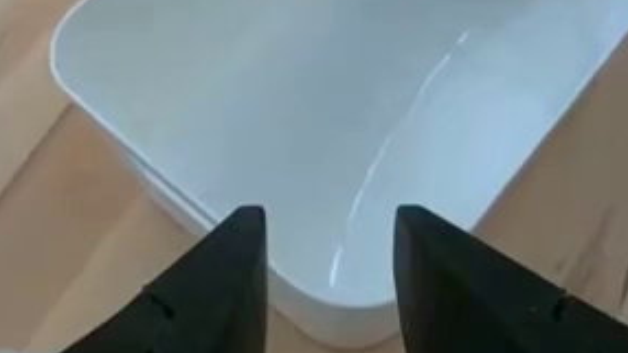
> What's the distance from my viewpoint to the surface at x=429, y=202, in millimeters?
About 279 mm.
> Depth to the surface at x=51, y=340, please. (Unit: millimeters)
About 266 mm.
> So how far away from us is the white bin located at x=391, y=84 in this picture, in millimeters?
About 303 mm.
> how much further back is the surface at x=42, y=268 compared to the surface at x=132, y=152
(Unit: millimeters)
About 64 mm.
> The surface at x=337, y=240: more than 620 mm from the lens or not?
Nope.
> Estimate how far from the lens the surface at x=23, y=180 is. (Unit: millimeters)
About 295 mm.
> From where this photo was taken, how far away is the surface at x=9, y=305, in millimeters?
About 272 mm.
